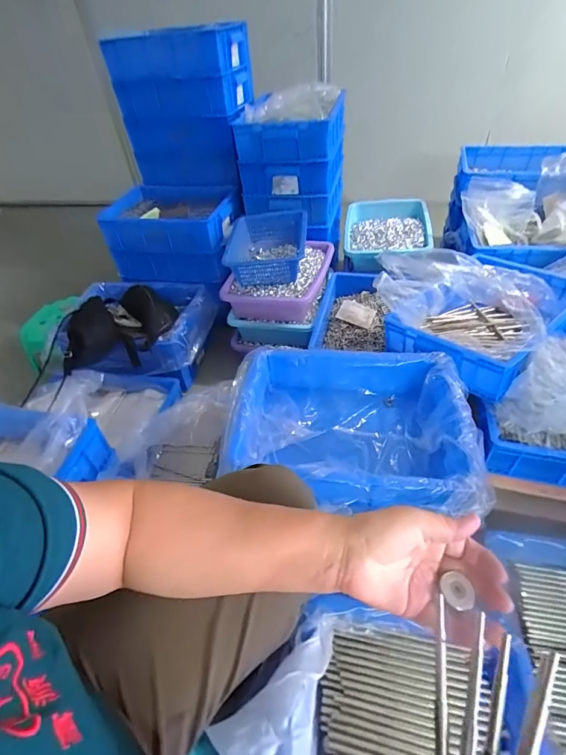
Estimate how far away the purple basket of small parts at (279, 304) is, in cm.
121.7
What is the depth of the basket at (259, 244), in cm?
117.6
